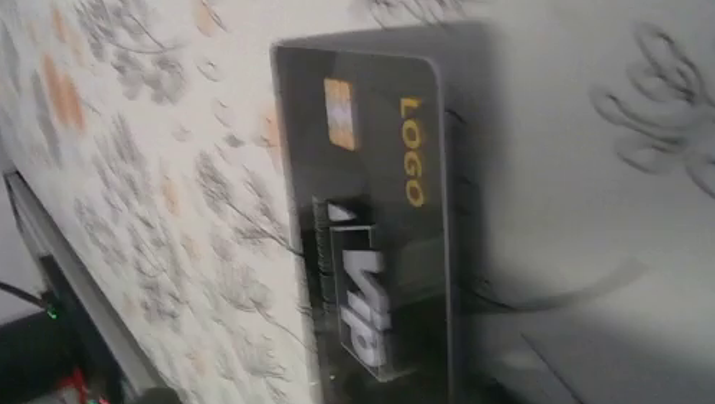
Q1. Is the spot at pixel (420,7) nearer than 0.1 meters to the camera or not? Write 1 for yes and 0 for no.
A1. 1

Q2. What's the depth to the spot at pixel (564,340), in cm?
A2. 8.1

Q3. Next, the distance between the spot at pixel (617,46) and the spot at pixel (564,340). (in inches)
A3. 1.5

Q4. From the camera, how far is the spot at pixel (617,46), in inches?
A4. 2.5

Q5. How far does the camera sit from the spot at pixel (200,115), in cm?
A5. 16.1

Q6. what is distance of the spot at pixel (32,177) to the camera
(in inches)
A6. 19.8

